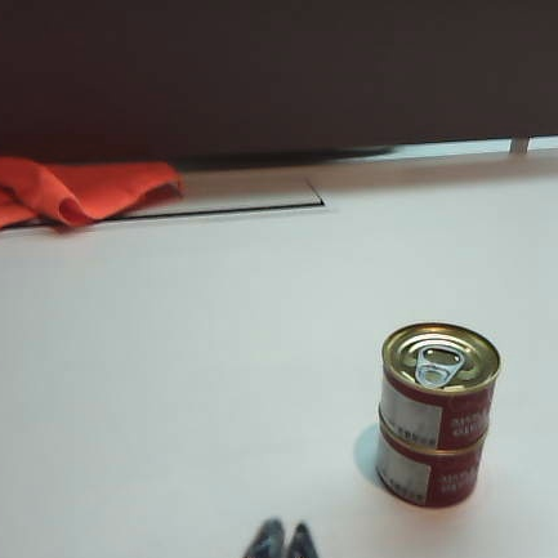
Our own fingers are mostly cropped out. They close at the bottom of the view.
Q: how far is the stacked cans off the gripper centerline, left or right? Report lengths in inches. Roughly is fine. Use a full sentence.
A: In the left-right direction, the stacked cans are displaced from the claw by 2 in to the right.
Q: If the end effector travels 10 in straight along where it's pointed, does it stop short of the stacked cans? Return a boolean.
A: False
